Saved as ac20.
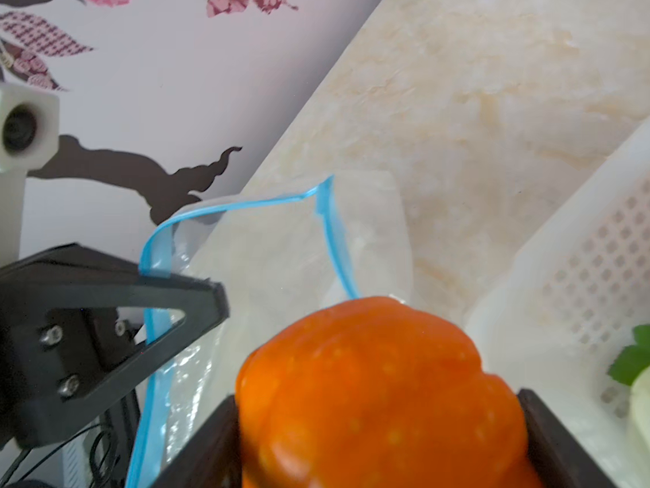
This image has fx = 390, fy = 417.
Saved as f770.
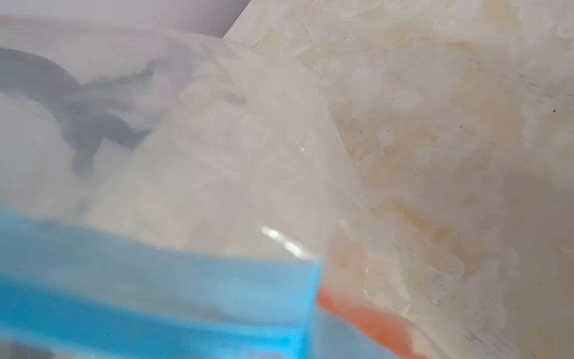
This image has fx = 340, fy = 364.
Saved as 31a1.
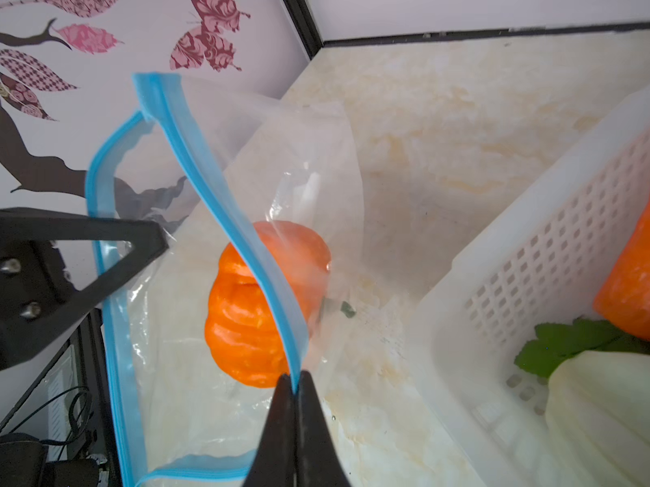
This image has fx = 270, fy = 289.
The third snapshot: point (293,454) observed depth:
66 mm.
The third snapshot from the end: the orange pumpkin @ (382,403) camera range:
72 mm.
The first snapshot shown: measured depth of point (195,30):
559 mm.
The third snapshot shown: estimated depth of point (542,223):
174 mm.
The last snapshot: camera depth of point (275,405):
77 mm.
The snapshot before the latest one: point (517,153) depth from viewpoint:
195 mm.
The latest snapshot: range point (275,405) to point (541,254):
189 mm.
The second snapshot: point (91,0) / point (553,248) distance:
527 mm.
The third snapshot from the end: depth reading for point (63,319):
181 mm.
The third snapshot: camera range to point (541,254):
189 mm.
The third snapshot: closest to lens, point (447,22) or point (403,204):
Point (403,204).
